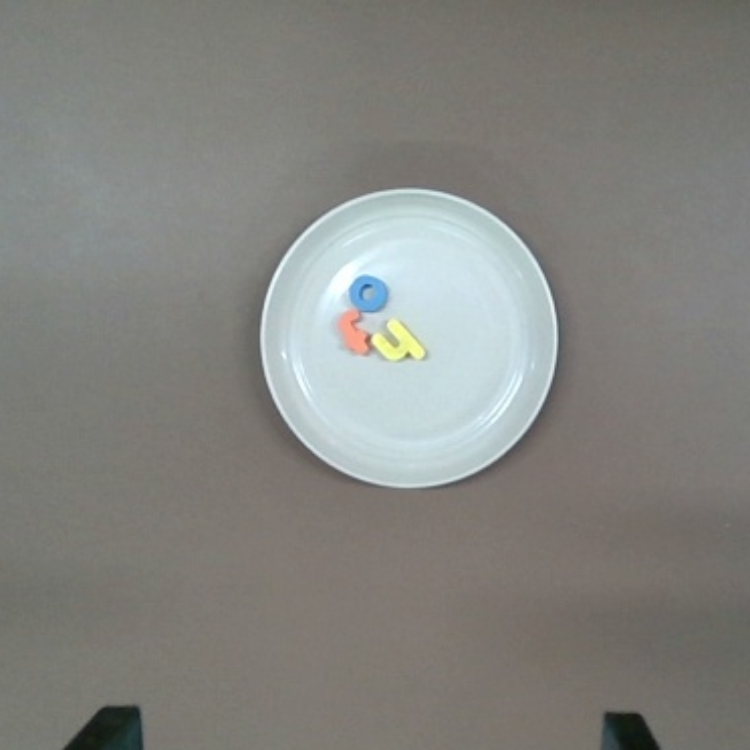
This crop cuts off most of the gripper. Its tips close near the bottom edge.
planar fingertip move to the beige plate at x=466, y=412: Right by 1.6 inches, then up by 1.5 inches.
